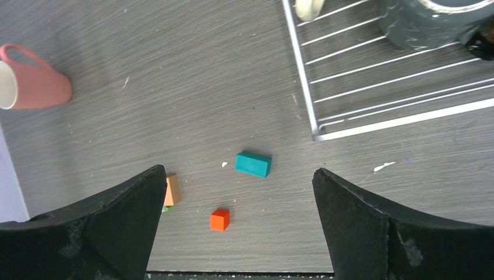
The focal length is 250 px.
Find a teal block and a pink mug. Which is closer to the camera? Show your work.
Teal block: pixel (253, 164), depth ≈ 37.0 cm
Pink mug: pixel (35, 87), depth ≈ 44.2 cm
Compare the depths: 37.0 < 44.2
Answer: teal block
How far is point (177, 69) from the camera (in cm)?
41.9
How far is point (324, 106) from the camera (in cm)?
34.7
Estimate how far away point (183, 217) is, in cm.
46.2
